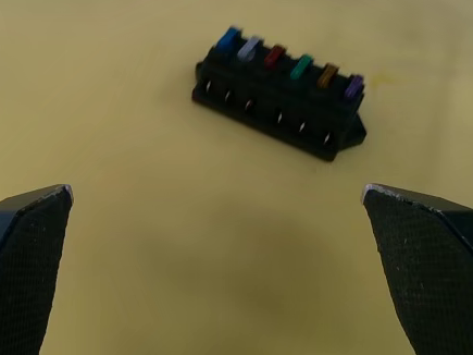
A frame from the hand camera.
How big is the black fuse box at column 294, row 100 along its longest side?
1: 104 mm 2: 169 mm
1

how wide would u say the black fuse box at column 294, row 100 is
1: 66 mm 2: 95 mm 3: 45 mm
3

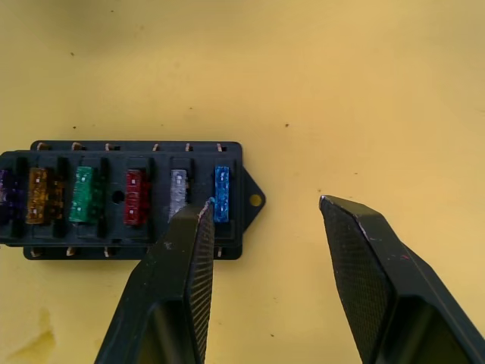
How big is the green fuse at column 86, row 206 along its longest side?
22 mm

